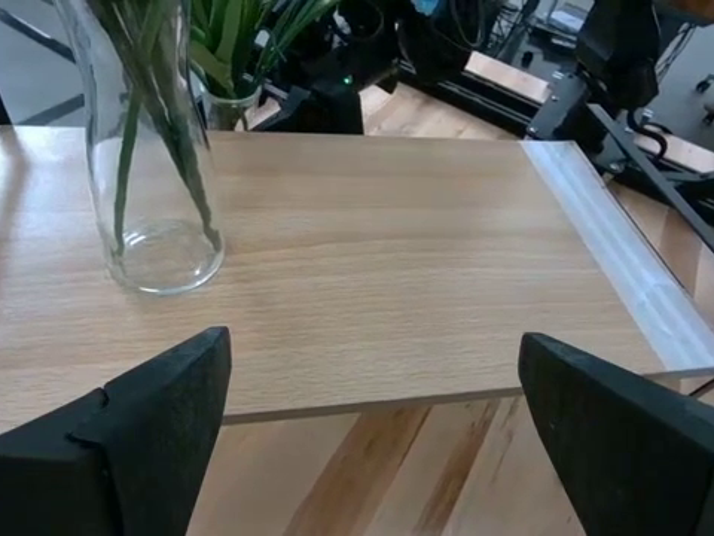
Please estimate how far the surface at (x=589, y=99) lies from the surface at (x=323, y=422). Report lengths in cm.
50

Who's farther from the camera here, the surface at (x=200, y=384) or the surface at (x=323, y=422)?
surface at (x=323, y=422)

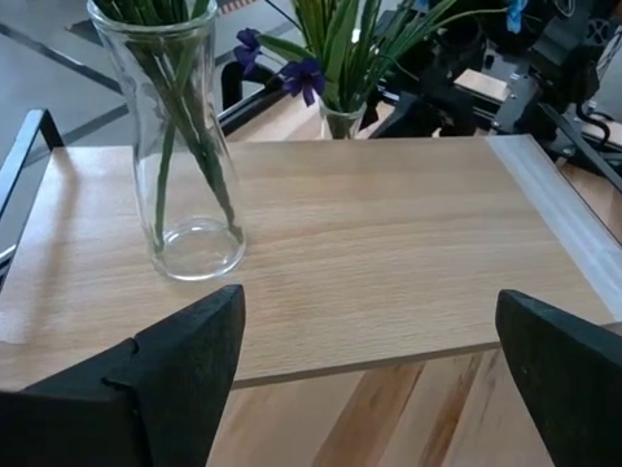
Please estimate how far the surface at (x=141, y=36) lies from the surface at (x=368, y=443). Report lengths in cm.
32

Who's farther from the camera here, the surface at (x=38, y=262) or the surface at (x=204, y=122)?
surface at (x=38, y=262)

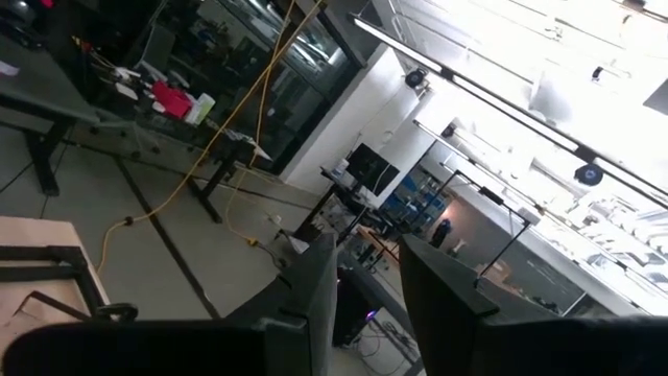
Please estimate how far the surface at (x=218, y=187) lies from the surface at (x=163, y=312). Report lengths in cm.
211

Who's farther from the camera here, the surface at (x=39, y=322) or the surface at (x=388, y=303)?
surface at (x=388, y=303)

